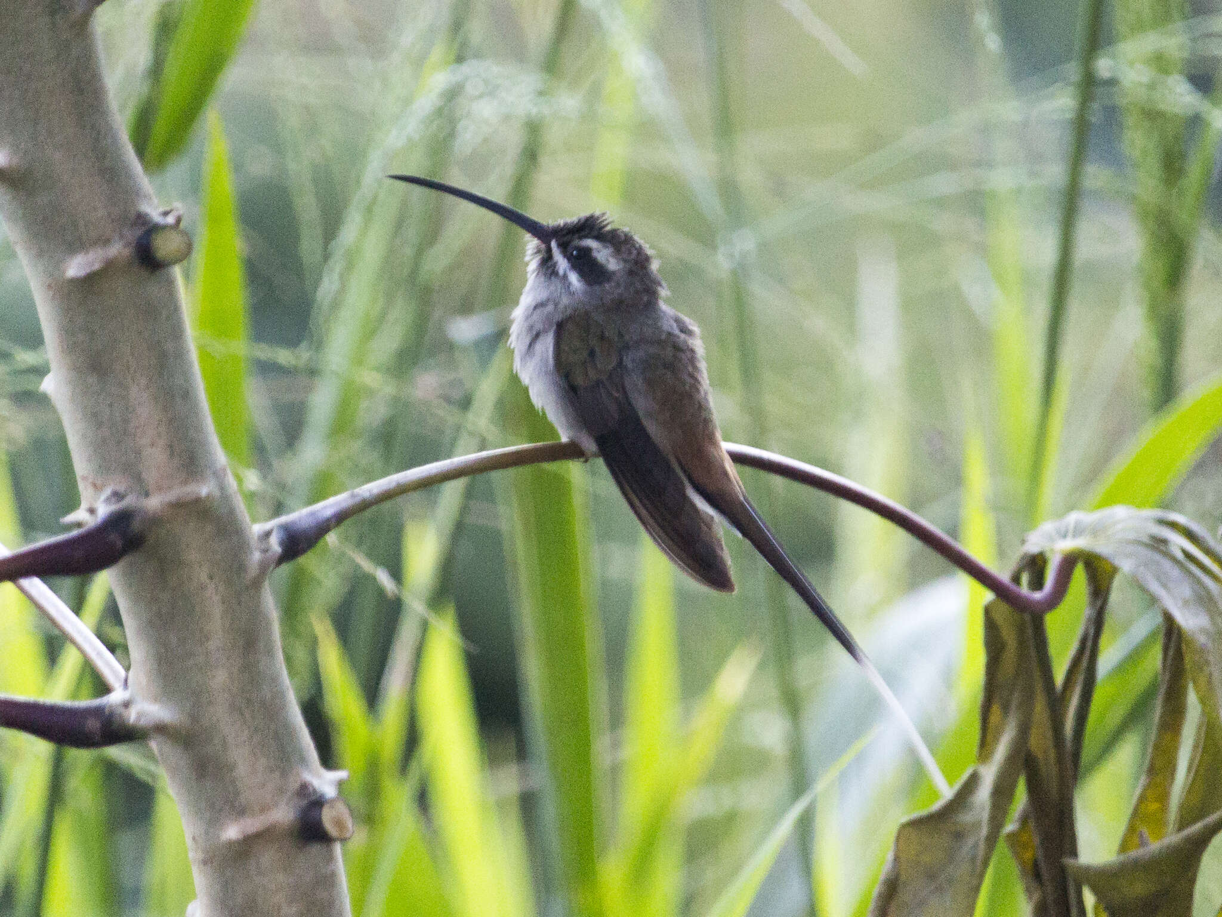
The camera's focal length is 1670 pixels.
(1) Using depth, how far is the green grass blade @ [222, 299] from the spot at pixel [573, 688]? Report lengths in centimetres. Tell me briefly.
Solution: It comes to 10.5 centimetres.
(2) Using depth, how far is the spot at pixel [147, 662] from the spot at pixel [1153, 551]? Report lengths in centimetres. Tell me briefly.
Solution: It comes to 16.3 centimetres.
(3) How far is the green grass blade @ [222, 299] from me, looking through this camera? Report lengths in centimetres. Tell me briefly.
Solution: That's 32.8 centimetres.
